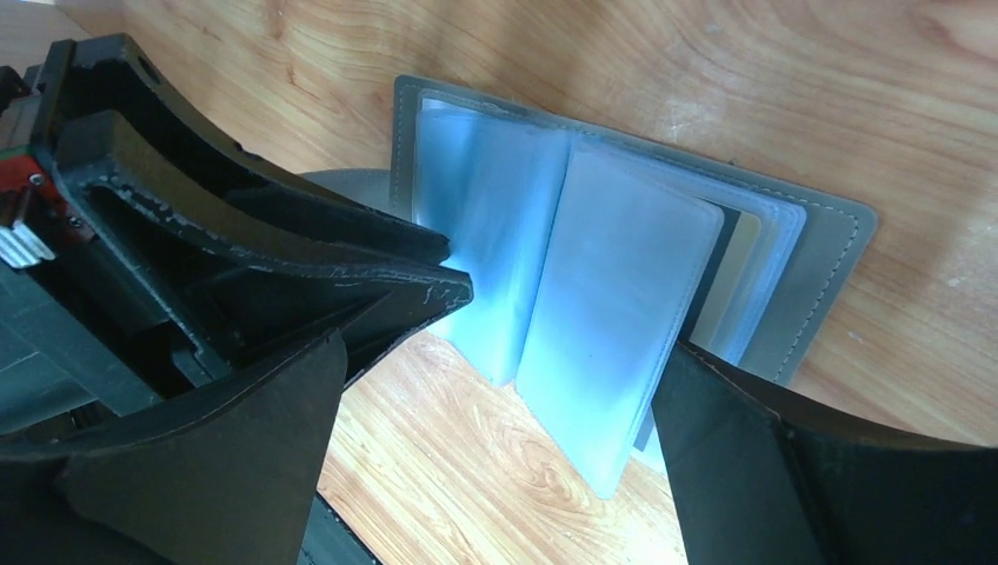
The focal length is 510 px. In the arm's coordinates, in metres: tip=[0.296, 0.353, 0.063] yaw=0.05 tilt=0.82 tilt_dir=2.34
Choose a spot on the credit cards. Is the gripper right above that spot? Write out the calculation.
Credit cards: pixel (726, 263)
Going straight down, the gripper lands at: (530, 309)
Offset right in the image ≈ 0.059 m
Offset up in the image ≈ 0.024 m
Image right, in the arm's axes = (cos(yaw), sin(yaw)) = (cos(0.05), sin(0.05)) = (0.999, 0.050)
Image up, in the arm's axes = (-sin(yaw), cos(yaw)) = (-0.050, 0.999)
Move = offset right × image right + offset up × image up = 0.059 × (0.999, 0.050) + 0.024 × (-0.050, 0.999) = (0.058, 0.027) m
Goal = tip + move = (0.296, 0.353) + (0.058, 0.027) = (0.354, 0.380) m
Length of the move = √(0.058² + 0.027²) = 0.064 m
Lined up (within 0.02 m)? 0.064 ≥ 0.02, so no
